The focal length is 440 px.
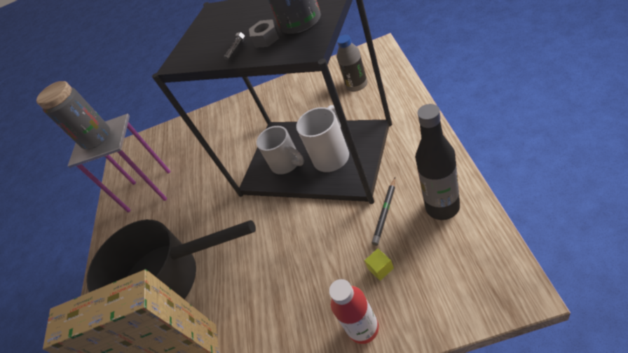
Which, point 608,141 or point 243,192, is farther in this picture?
point 608,141

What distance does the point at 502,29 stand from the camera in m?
1.936

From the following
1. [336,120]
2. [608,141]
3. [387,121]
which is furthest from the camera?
[608,141]

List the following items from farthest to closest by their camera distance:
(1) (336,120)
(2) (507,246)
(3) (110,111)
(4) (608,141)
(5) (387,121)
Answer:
(3) (110,111) > (4) (608,141) > (5) (387,121) > (1) (336,120) > (2) (507,246)

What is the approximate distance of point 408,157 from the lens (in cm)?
86.1

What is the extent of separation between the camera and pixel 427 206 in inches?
29.48

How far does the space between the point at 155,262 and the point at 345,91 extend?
57.2cm

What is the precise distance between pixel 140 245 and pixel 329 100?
0.530 metres

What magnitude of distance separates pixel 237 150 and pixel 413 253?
1.633ft

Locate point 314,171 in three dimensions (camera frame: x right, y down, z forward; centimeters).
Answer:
(0.1, -0.9, 89.2)

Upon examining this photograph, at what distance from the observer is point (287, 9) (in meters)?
0.611

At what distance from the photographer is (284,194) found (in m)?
0.887

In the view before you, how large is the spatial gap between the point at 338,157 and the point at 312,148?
0.186 ft

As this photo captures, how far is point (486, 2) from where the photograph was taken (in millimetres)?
2096

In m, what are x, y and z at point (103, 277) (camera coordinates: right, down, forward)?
(-0.401, 0.191, 0.830)

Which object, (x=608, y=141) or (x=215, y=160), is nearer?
(x=215, y=160)

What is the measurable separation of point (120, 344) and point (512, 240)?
23.88 inches

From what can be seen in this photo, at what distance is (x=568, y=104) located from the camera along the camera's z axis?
5.162 ft

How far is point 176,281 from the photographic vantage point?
2.579 feet

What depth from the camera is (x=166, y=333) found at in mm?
621

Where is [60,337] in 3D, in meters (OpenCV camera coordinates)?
(-0.334, 0.212, 0.575)

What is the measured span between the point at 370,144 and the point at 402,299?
0.331m
